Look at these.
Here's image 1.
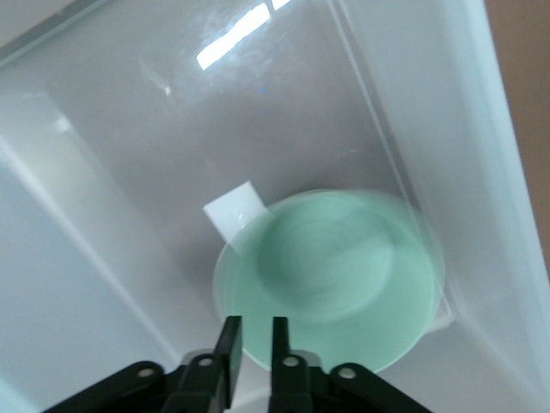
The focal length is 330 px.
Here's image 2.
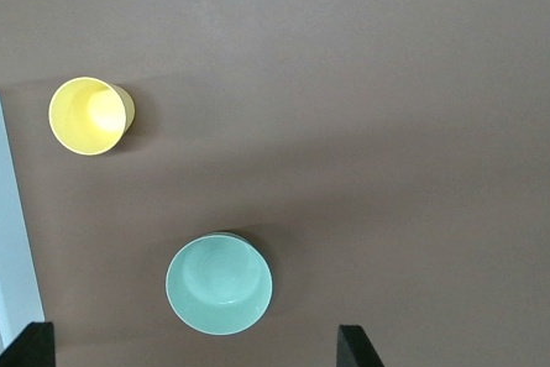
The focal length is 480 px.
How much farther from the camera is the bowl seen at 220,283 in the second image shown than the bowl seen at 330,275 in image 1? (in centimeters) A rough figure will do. 35
